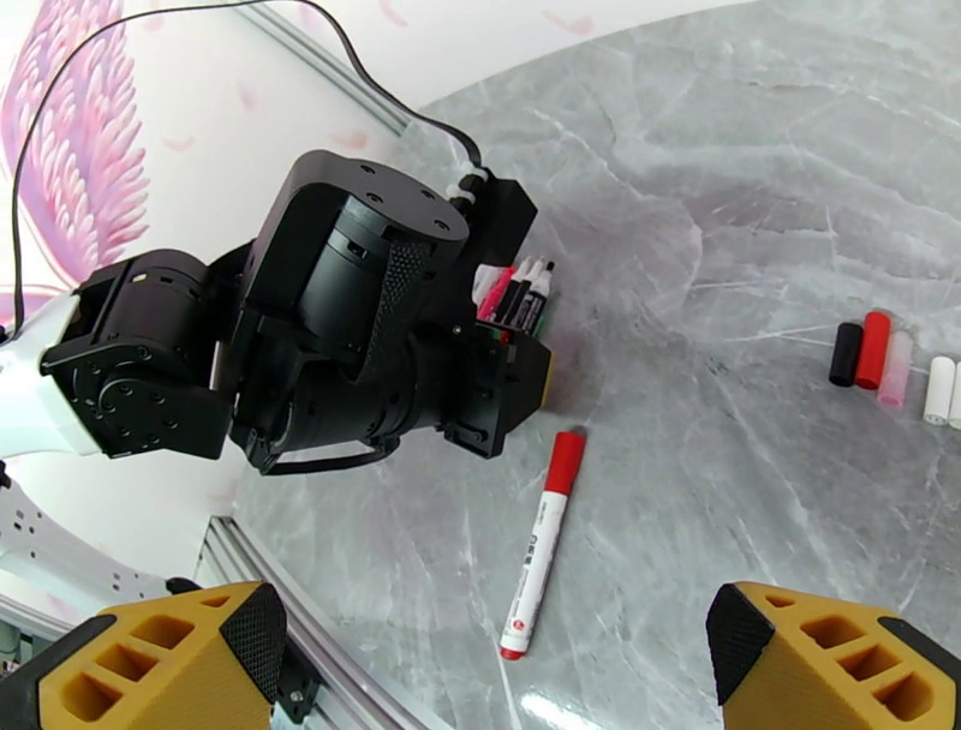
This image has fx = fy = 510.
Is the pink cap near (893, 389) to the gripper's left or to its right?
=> Right.
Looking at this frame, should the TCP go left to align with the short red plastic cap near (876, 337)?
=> No.
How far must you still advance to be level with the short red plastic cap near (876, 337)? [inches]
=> 5.0 inches.
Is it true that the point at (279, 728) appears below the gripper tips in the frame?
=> Yes.
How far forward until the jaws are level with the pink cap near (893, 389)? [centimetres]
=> 10.5 centimetres.
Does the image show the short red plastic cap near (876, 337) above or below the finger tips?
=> Above.
